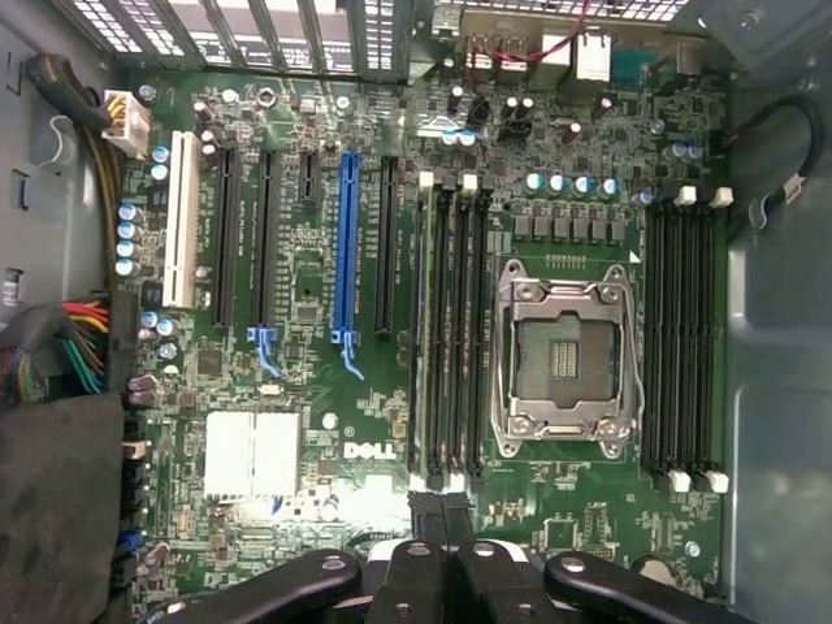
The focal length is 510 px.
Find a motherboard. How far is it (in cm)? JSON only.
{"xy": [394, 282], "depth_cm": 26.8}
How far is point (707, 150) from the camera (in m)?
0.28
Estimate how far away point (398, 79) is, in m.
0.27
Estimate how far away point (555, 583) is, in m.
0.10
